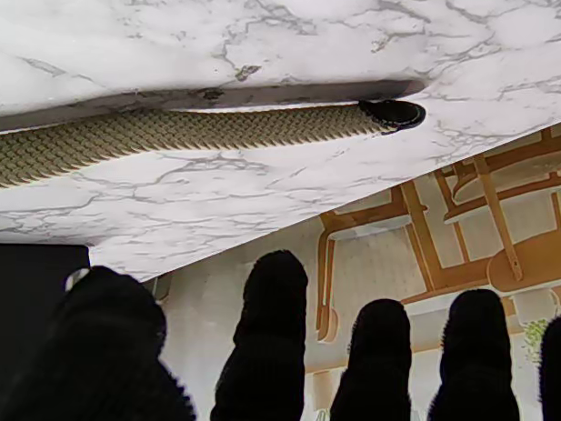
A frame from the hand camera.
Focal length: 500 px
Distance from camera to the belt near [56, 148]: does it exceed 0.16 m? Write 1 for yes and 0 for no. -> 1
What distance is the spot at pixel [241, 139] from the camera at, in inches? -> It's about 10.7 in away.
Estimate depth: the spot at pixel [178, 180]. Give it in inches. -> It's about 14.5 in away.
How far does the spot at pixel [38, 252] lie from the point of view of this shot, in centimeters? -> Somewhere near 46.4 cm.
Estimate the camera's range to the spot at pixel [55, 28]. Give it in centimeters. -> It's roughly 19.2 cm from the lens.
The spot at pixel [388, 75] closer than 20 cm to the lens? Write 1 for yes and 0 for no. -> 0
